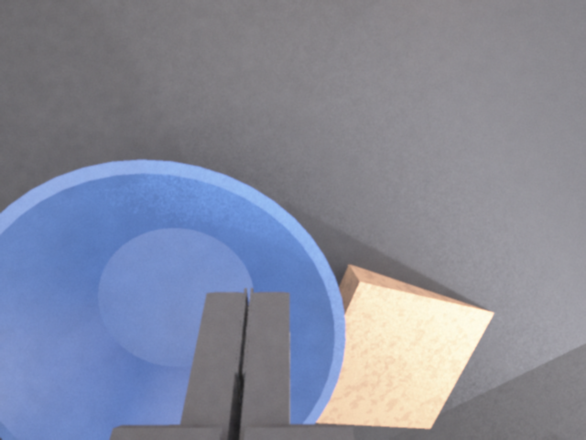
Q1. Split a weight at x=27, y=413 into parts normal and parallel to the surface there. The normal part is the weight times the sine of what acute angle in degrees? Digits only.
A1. 37

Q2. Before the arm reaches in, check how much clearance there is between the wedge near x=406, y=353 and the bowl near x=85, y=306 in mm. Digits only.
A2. 16

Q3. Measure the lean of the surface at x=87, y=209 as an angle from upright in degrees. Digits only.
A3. 38

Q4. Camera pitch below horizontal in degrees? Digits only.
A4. 73

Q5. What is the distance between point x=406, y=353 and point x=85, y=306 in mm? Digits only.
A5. 134

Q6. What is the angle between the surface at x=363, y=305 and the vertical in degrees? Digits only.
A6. 76

